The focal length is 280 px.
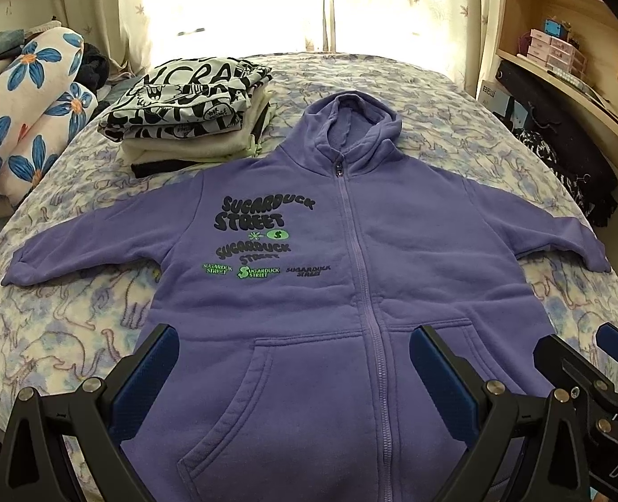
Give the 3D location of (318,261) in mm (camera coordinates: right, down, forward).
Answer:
(12, 12, 330)

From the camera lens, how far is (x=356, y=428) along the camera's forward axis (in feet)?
0.62

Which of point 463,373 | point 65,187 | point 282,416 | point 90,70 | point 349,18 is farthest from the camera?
point 349,18

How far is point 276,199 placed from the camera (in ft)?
1.34

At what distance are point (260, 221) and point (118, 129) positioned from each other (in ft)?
1.15

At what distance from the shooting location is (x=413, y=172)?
469 mm

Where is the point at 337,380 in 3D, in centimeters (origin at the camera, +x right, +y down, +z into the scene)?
(2.6, 11.2, 22.0)

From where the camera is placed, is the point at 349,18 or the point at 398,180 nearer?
the point at 398,180

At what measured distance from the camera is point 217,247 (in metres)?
0.33

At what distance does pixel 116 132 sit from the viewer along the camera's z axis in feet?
1.30

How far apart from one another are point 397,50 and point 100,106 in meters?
1.42

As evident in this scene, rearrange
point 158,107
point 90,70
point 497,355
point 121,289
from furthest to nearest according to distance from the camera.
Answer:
point 90,70 > point 158,107 > point 121,289 > point 497,355

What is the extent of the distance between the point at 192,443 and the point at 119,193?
1.530 feet

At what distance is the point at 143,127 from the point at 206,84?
15.9 centimetres

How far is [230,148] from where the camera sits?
45.9cm

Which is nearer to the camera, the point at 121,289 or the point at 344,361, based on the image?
the point at 344,361

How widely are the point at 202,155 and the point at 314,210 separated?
24.9cm

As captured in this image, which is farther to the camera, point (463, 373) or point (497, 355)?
point (497, 355)

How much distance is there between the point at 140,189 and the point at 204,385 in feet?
1.32

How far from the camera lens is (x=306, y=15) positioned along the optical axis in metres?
0.98

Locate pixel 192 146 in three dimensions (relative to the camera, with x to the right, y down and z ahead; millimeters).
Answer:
(-215, -196, 453)

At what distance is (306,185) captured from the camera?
0.43 metres

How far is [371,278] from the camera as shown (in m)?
0.31
